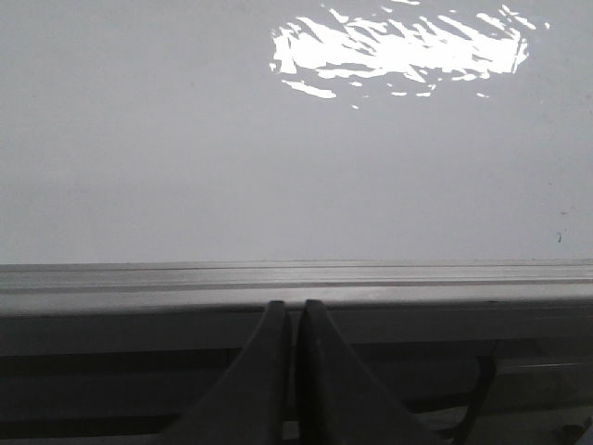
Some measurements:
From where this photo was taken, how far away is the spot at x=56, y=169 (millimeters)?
around 179 millimetres
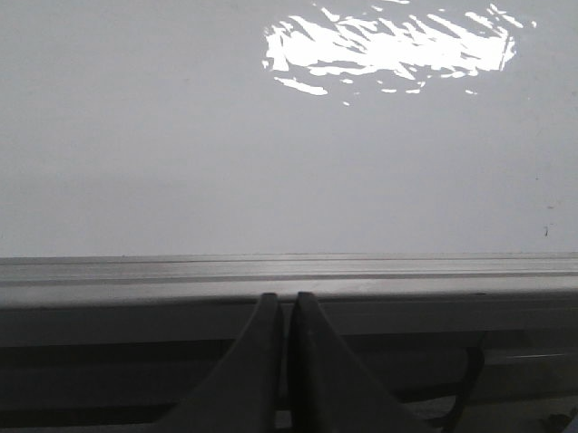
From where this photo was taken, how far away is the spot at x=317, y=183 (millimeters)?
around 193 millimetres
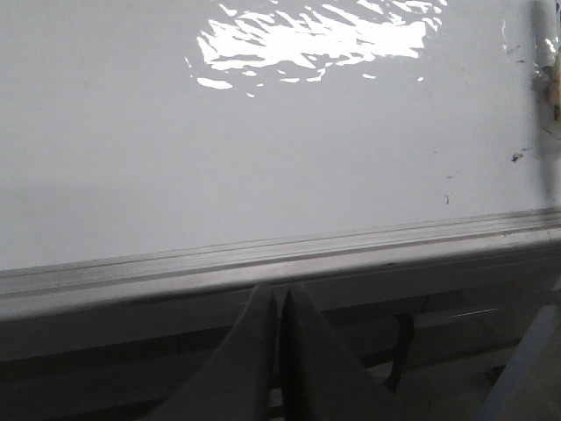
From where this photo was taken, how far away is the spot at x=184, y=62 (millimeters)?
around 194 millimetres
